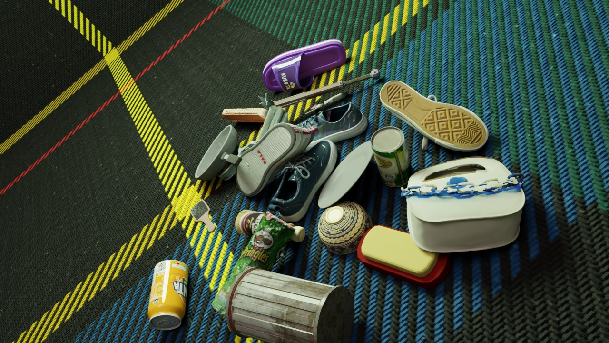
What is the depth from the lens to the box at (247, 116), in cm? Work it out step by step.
Edge pixels: (221, 114), (266, 114)
Real size across the view ≈ 13.3 cm
Size in pixels = 266 - 221 = 45 px
Focal length ≈ 440 px
Distance = focal length * real size / size in pixels = 440 * 13.3 / 45 = 130.0 cm
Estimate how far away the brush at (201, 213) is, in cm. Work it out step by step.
Edge pixels: (195, 204), (214, 230)
Real size across the view ≈ 8.5 cm
Size in pixels = sqrt((214 - 195)^2 + (230 - 204)^2) = 32 px
Distance = focal length * real size / size in pixels = 440 * 8.5 / 32 = 116.9 cm
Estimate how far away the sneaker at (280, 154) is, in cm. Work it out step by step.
Edge pixels: (241, 191), (313, 126)
Real size across the view ≈ 23.8 cm
Size in pixels = sqrt((313 - 241)^2 + (191 - 126)^2) = 97 px
Distance = focal length * real size / size in pixels = 440 * 23.8 / 97 = 108.0 cm
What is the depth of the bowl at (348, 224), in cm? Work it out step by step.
Edge pixels: (317, 225), (372, 225)
Real size across the view ≈ 11.0 cm
Size in pixels = 372 - 317 = 55 px
Distance = focal length * real size / size in pixels = 440 * 11.0 / 55 = 88.0 cm
